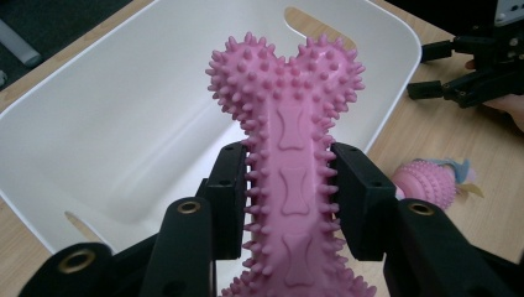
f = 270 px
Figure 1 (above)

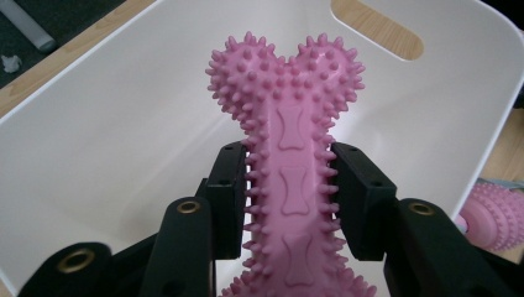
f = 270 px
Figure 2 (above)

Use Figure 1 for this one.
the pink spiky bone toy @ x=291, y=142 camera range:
0.086 meters
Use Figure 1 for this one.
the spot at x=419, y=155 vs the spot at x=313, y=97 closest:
the spot at x=313, y=97
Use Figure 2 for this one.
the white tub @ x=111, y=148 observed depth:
0.191 meters
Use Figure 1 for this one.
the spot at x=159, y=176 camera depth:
0.290 meters
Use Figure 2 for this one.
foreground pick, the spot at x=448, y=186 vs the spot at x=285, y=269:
the spot at x=285, y=269
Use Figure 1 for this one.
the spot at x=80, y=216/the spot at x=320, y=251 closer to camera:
the spot at x=320, y=251
